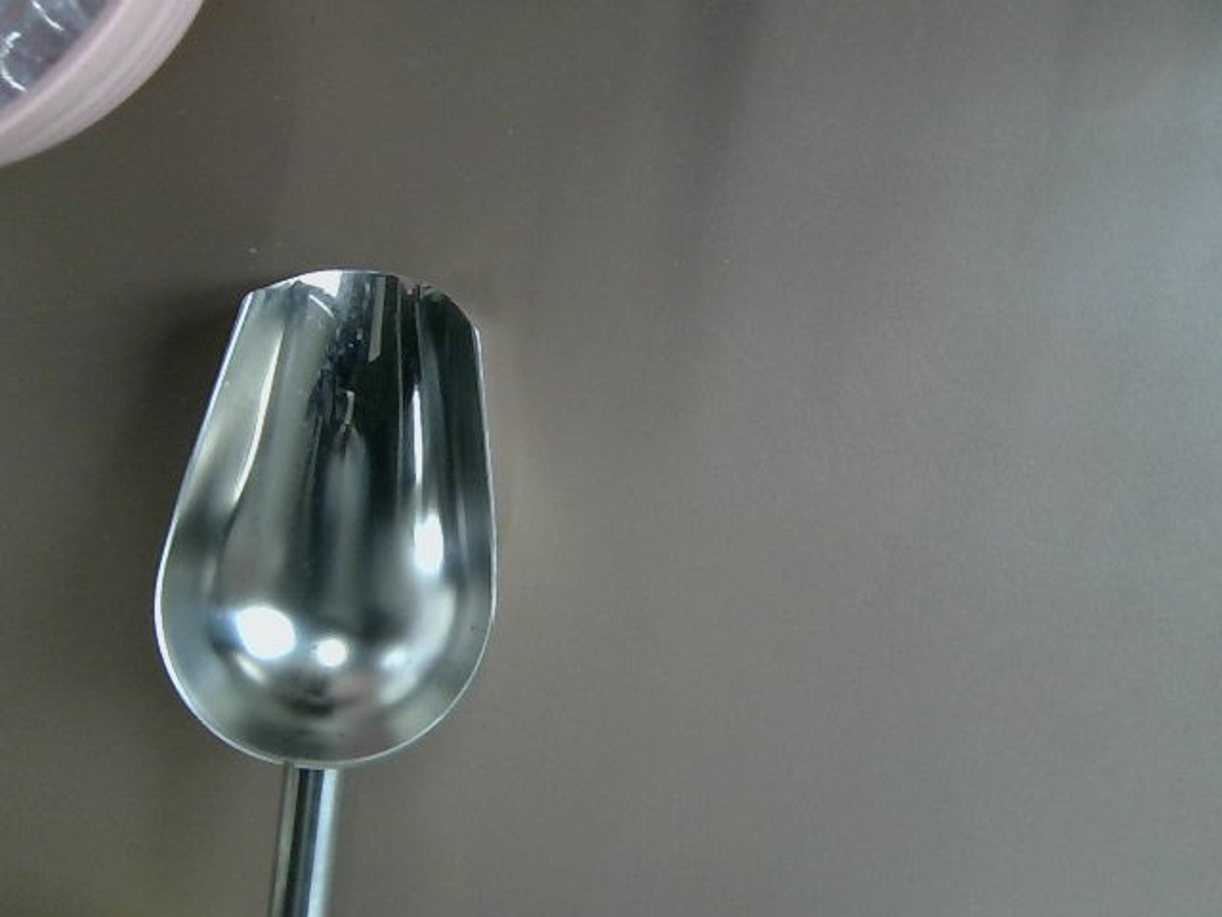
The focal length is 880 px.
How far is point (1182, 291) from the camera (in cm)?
29.9
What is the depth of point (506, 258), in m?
0.28
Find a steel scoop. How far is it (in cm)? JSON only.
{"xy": [327, 554], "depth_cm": 27.2}
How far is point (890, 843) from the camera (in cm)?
33.1
